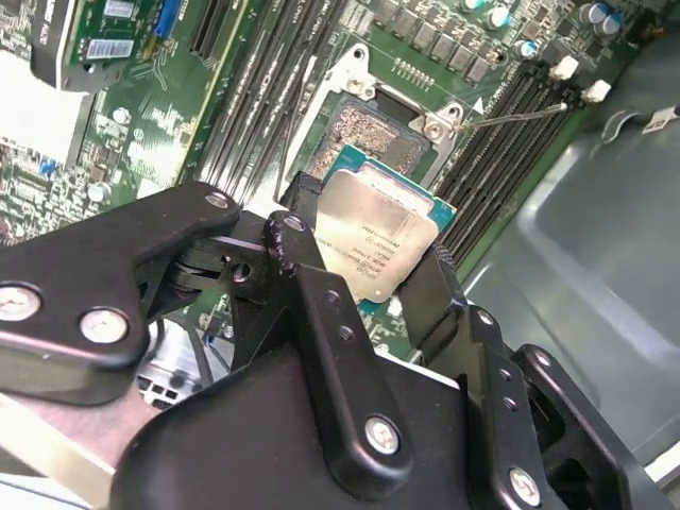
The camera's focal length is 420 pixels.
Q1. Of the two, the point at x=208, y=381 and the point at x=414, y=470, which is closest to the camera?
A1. The point at x=414, y=470.

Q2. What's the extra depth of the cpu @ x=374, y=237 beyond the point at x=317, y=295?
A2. 0.062 m.

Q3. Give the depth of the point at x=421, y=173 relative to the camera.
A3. 0.230 m.

